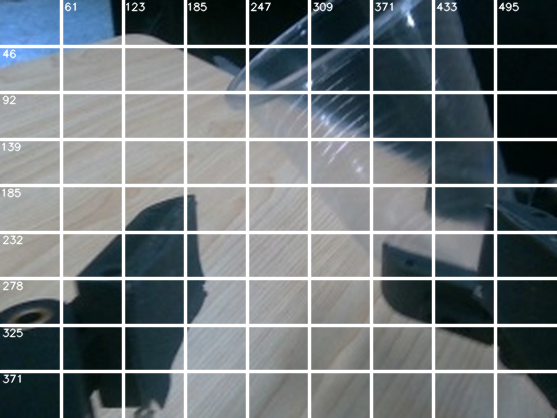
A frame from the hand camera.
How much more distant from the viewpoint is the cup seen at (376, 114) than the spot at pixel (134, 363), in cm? 3.6 cm
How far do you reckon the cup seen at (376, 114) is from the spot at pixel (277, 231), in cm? 18.1 cm
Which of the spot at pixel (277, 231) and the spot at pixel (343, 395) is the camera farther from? The spot at pixel (277, 231)
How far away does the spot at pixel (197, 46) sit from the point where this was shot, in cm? 137.3 cm
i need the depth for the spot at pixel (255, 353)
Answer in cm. 21.7 cm
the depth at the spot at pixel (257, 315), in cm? 23.4 cm
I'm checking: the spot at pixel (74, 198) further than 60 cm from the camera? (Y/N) N
